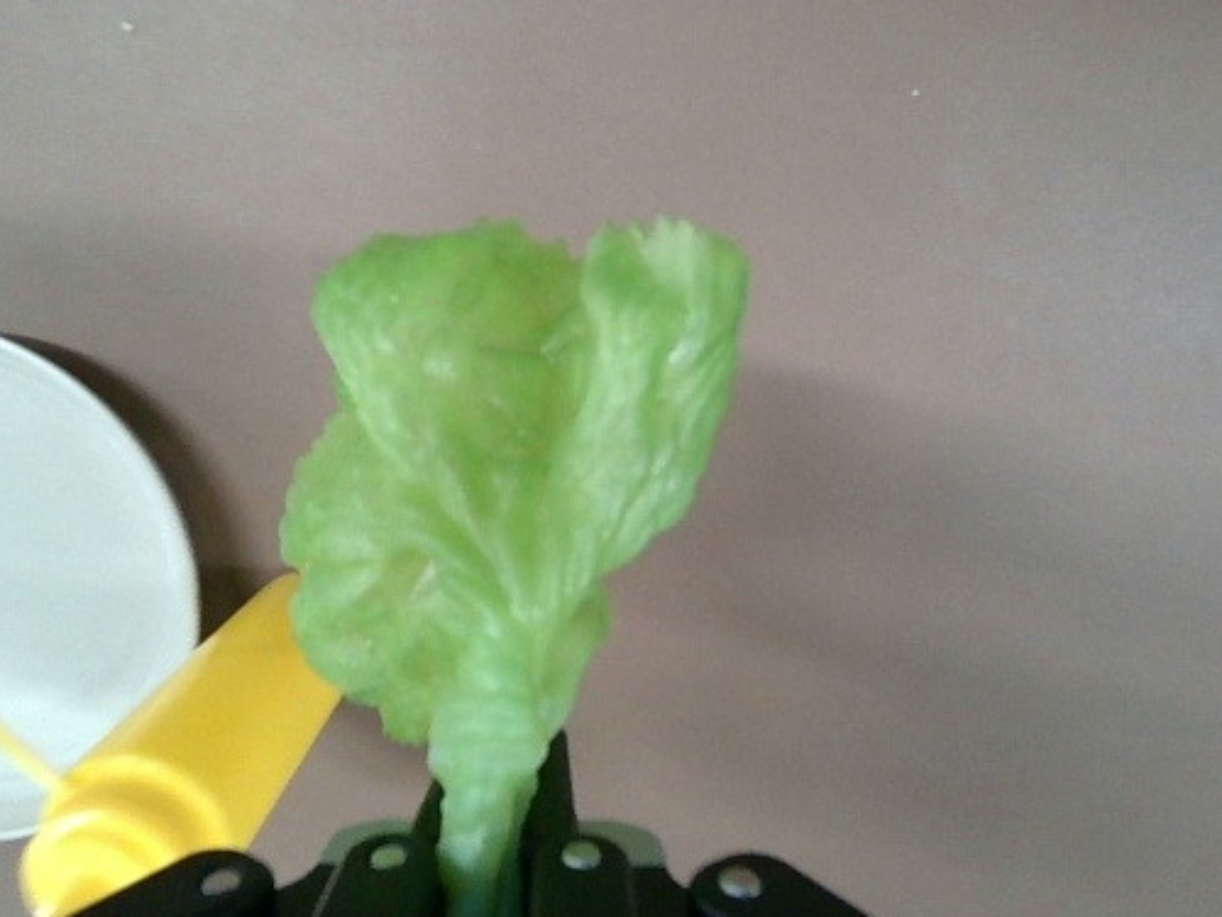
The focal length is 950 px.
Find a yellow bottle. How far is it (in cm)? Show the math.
Position in the image: (191, 771)
Opposite edges: (133, 713), (251, 837)
Apparent span = sqrt((251 - 133)^2 + (837 - 713)^2) = 171 px
Real span ≈ 4.4 cm
Distance from the camera = focal length * real span / apparent span = 950 * 4.4 / 171 = 24.4 cm
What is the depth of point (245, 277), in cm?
33.3
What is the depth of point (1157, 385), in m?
0.326
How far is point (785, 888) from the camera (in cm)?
11.0
